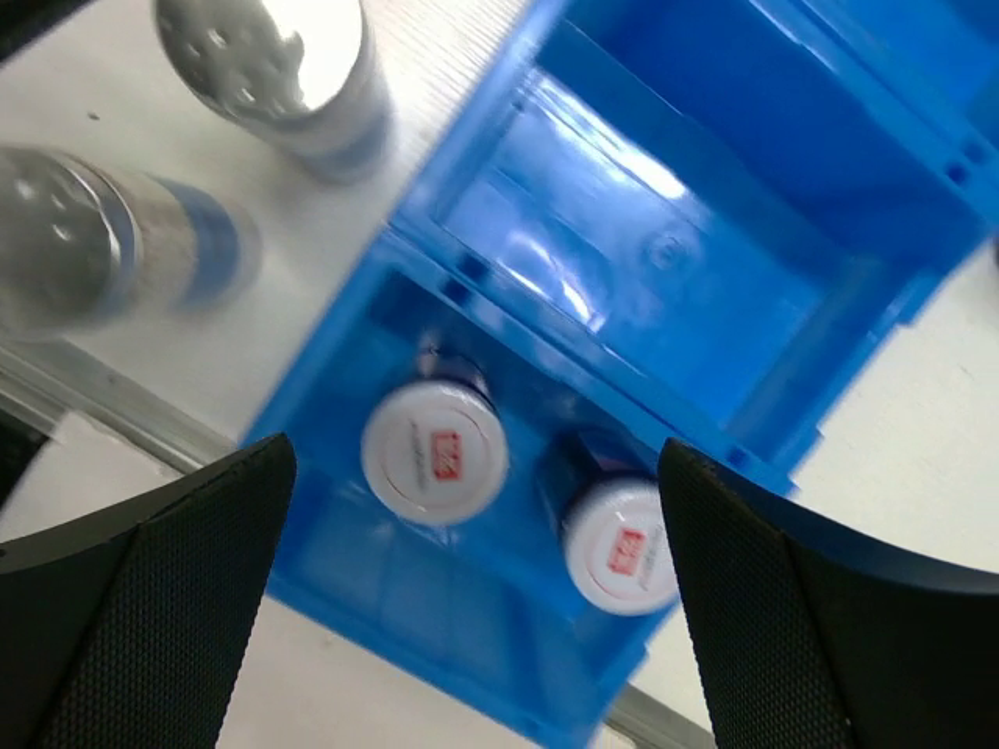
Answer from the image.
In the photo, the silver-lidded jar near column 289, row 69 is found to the left of the gripper.
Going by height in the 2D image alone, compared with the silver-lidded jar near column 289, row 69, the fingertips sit lower.
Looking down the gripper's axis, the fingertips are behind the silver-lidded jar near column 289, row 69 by 10.0 cm.
